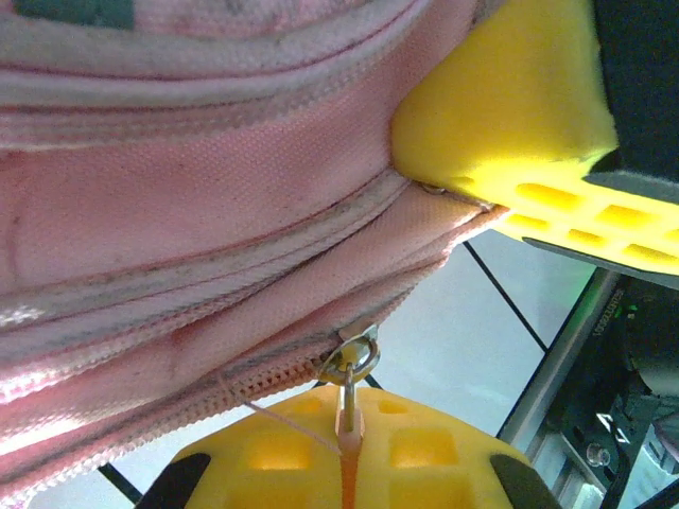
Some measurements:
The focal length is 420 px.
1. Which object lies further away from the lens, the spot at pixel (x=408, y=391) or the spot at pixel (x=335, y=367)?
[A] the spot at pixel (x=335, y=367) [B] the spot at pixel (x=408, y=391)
B
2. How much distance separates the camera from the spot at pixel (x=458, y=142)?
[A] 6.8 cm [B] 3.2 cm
A
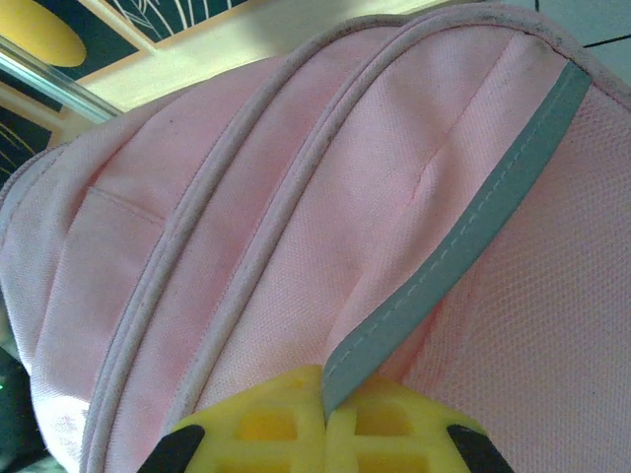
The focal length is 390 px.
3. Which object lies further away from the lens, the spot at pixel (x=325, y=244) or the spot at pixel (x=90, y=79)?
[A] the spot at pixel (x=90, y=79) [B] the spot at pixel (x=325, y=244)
A
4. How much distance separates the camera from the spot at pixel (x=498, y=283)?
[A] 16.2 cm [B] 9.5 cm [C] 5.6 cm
B
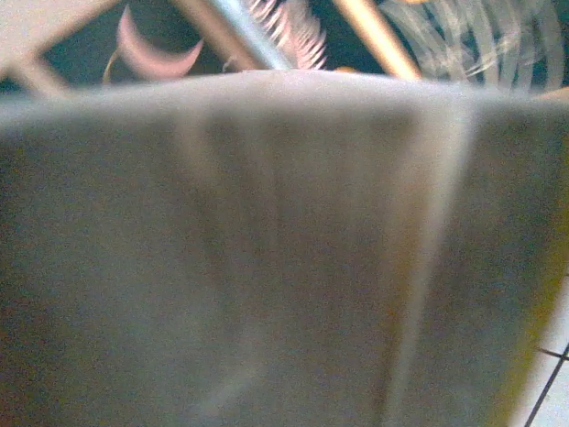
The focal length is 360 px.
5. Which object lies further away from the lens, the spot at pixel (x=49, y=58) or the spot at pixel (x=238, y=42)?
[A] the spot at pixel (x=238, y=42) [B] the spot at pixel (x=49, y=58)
A
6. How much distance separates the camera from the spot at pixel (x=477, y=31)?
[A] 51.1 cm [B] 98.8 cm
A
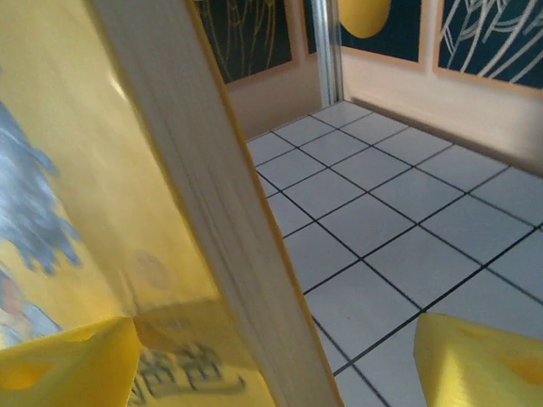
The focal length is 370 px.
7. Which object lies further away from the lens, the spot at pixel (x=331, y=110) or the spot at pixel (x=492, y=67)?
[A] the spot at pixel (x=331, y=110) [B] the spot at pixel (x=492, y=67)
A
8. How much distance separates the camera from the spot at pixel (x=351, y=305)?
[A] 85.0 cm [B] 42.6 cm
B
